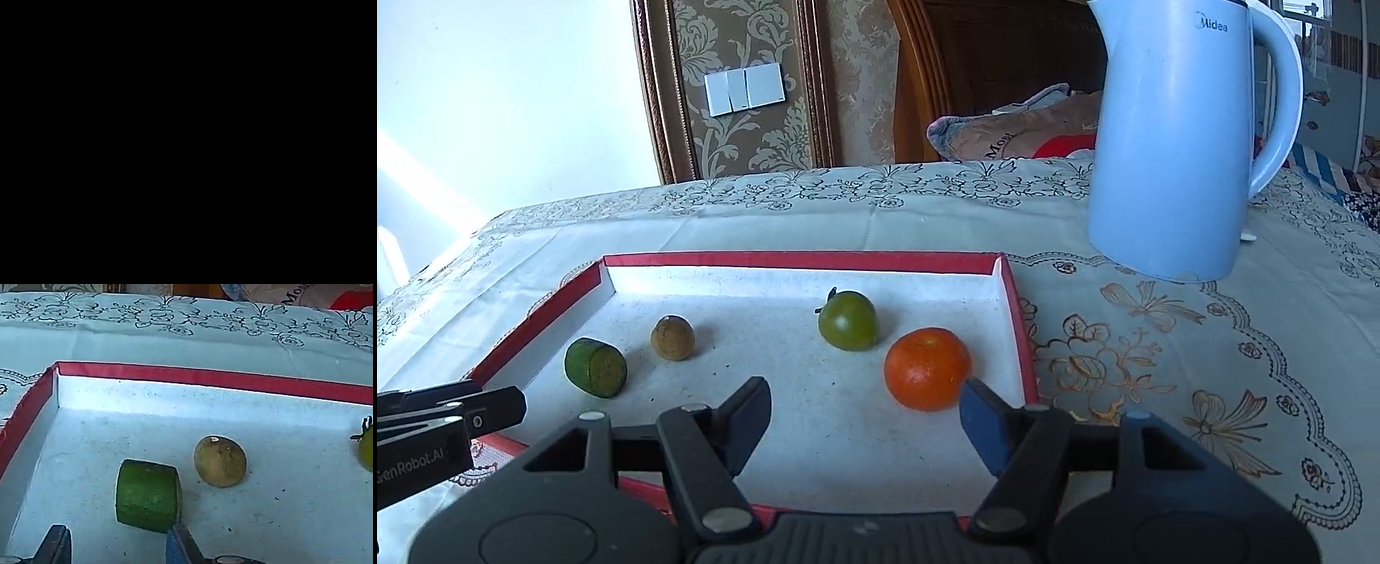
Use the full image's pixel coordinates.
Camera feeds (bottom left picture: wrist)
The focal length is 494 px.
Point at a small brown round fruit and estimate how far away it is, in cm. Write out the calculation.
Position in the image: (220, 461)
Endpoints: (220, 436), (220, 488)
Size in the image = 488 - 436 = 52 px
Real size ≈ 2.8 cm
Distance from the camera = focal length · real size / size in the image = 494 · 2.8 / 52 = 26.6 cm
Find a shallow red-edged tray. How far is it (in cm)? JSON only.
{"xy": [20, 436], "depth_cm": 26.8}
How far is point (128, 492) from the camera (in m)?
0.228
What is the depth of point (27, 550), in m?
0.223
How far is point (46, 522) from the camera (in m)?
0.241
